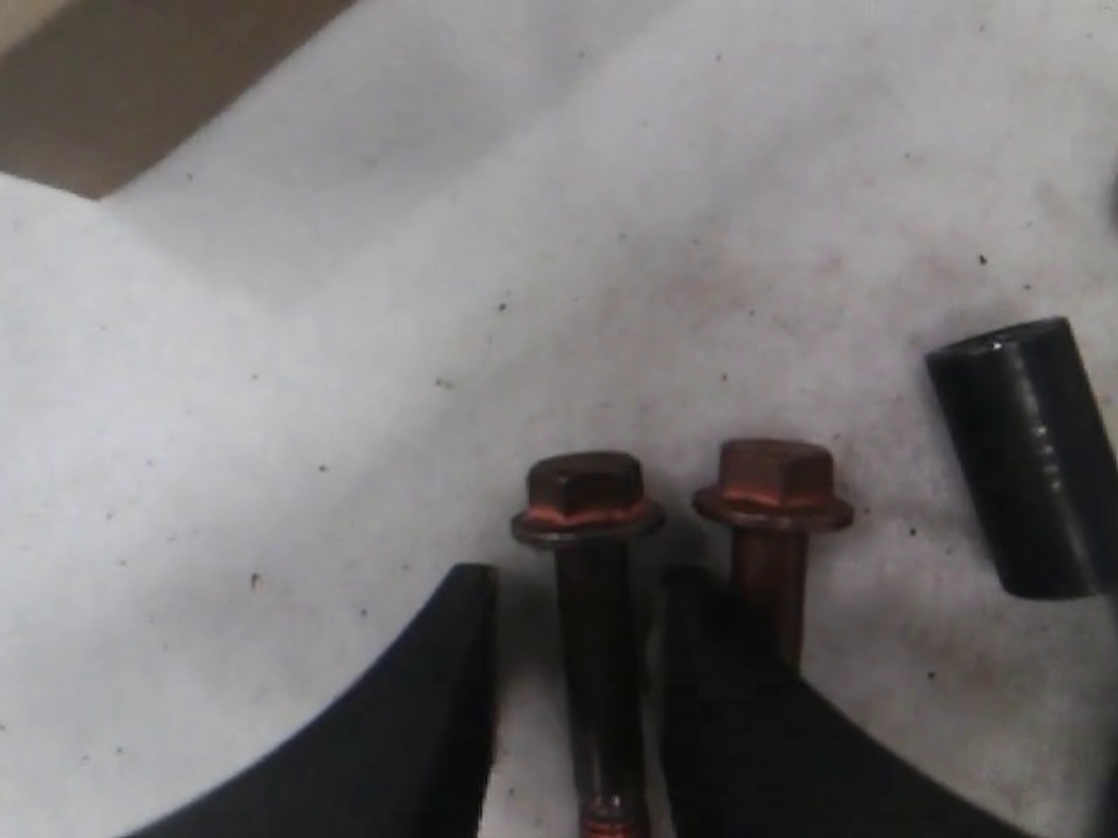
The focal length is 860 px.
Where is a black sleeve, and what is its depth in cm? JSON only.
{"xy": [1029, 458], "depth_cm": 10.7}
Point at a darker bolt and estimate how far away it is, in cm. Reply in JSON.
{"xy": [593, 611], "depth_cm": 11.1}
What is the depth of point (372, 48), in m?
0.121
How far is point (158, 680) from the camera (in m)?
0.121
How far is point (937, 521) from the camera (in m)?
0.122
